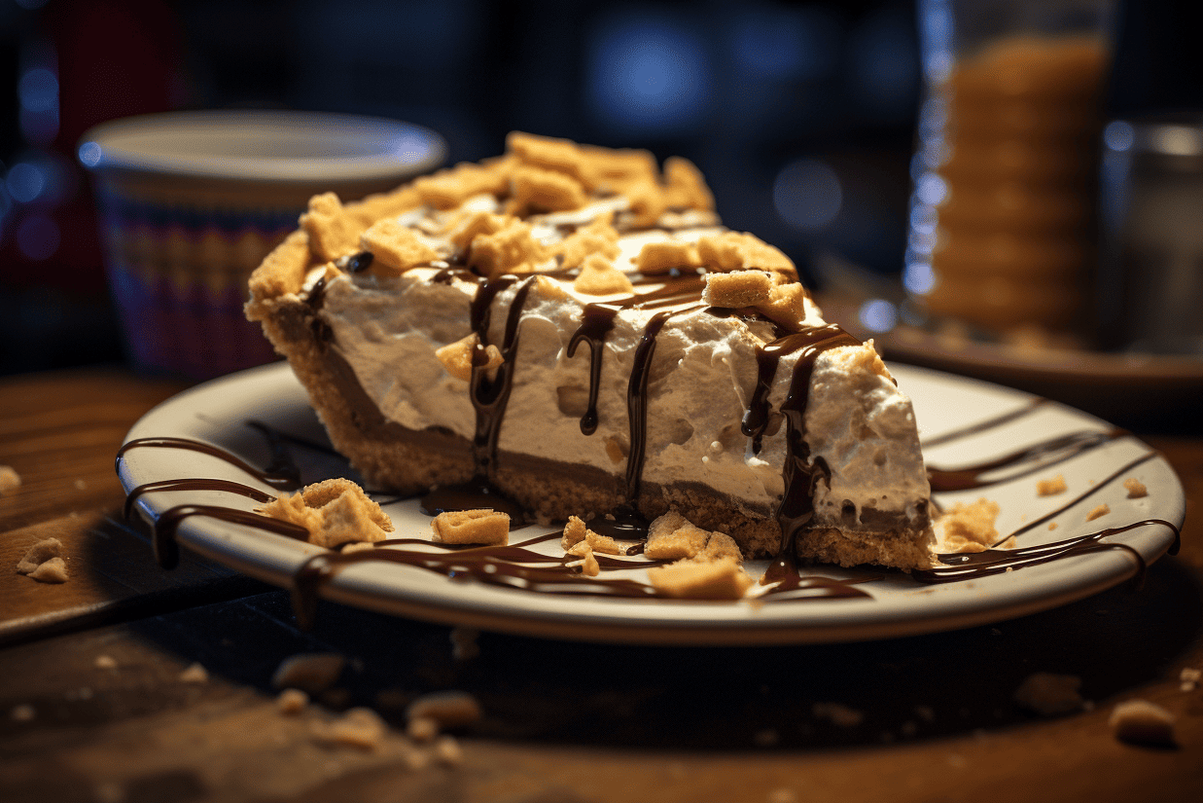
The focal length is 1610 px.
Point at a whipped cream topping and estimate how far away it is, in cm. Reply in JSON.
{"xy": [674, 392], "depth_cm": 32.2}
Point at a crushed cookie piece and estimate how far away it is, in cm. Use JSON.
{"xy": [332, 513], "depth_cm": 28.9}
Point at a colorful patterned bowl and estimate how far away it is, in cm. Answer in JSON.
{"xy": [223, 216], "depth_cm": 40.9}
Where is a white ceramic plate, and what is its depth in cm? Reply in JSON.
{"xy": [689, 619], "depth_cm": 24.4}
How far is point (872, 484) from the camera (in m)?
0.303
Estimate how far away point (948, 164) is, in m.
0.482
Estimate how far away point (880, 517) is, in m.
0.303
